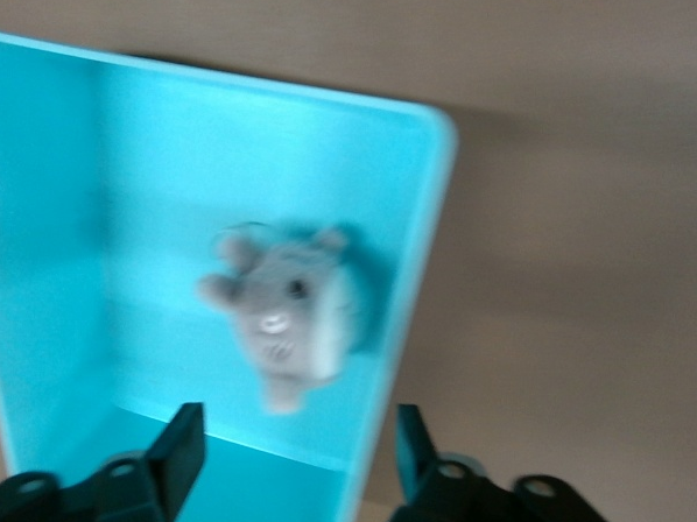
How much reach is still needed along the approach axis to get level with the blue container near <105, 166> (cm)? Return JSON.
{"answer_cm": 17.1}

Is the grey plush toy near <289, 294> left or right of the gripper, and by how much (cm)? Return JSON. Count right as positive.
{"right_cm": -1.2}

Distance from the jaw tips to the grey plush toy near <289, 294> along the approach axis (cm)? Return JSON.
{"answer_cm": 10.6}

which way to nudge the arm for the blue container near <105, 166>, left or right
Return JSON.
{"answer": "left"}

